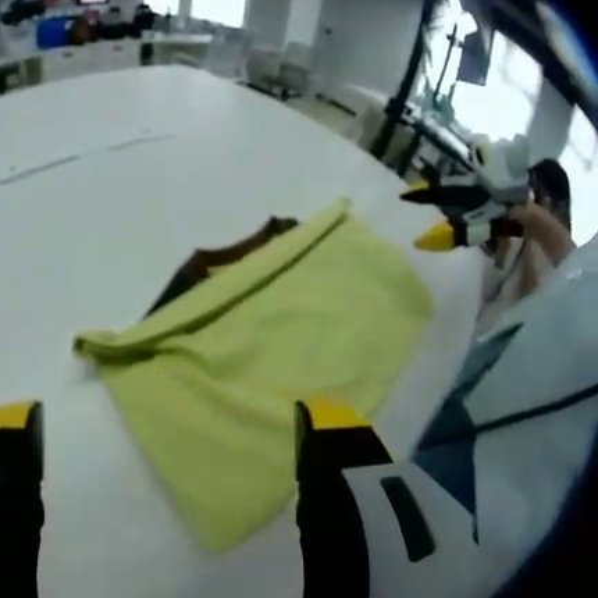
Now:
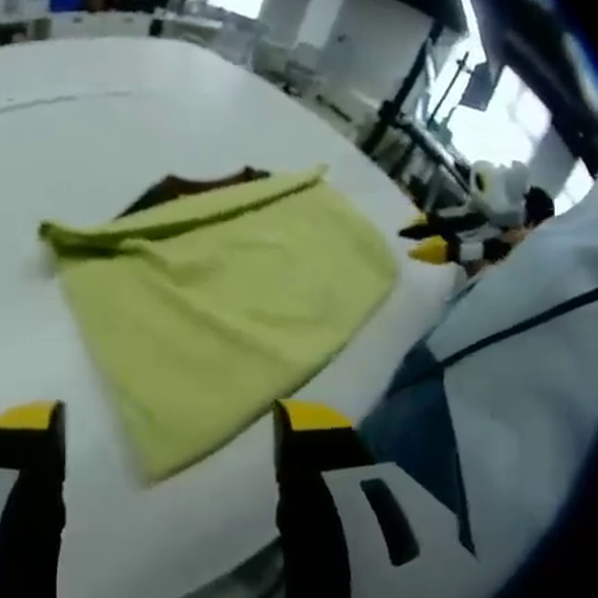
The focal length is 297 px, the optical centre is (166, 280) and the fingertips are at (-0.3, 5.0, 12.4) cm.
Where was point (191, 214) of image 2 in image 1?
[224, 295]
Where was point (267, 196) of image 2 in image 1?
[298, 252]
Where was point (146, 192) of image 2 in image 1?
[176, 275]
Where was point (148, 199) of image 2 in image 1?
[178, 284]
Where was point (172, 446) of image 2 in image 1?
[227, 528]
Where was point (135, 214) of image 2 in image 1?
[168, 306]
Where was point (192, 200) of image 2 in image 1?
[223, 276]
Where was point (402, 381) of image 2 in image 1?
[442, 429]
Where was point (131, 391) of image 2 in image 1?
[186, 489]
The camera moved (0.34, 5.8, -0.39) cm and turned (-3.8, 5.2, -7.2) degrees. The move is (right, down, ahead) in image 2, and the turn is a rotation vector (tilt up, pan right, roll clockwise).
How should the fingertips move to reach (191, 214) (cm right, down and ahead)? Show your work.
In image 1: (224, 295)
Lens distortion: small
Corrected for the turn = (224, 295) rotated by (3.8, -5.2, 7.2) degrees = (195, 281)
Parallax in y = 281 - 214 = 67 px
Pixels from centre = 281 - 280 = 1 px
Depth = (focal length * move down - pixels from centre * move ahead) / parallax = (297 * 5.8 - 1 * (-0.39)) / 67 = (1722.6 - (-0.39)) / 67 = 1722.99 / 67 = 25.7 cm
Right of the camera = (x - centre x) * depth / focal length = (191 - 166) * 25.7 / 297 = 2.2 cm
Down from the camera = (y - centre y) * depth / focal length = (214 - 280) * 25.7 / 297 = -5.7 cm
From the fingertips = (right, down, depth) - fingertips = (2.2, -5.7, 25.7) - (-0.3, 5.0, 12.4) = (2.5, -10.7, 13.3) cm
Would closing now pinch that exact spot? no
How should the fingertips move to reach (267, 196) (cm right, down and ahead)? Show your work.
In image 1: (298, 252)
Lens distortion: too large to triangulate
Depth by eye ≈ 29.5 cm
Right of the camera ≈ 10.8 cm
Down from the camera ≈ -9.0 cm
From the fingertips = (right, down, depth) - fingertips = (10.8, -9.0, 29.5) - (-0.3, 5.0, 12.4) = (11.1, -14.0, 17.1) cm
Would closing now pinch that exact spot? no
